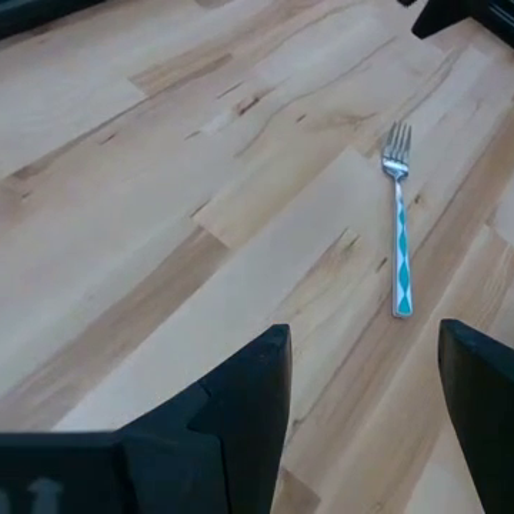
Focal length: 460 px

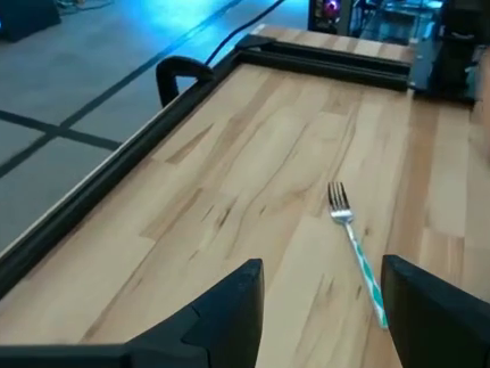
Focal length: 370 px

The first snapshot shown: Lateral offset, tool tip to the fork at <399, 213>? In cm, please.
5.1 cm to the right, more or less.
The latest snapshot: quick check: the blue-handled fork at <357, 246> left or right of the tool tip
That's right.
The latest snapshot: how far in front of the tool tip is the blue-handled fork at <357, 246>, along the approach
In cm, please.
24.9 cm along the approach axis.
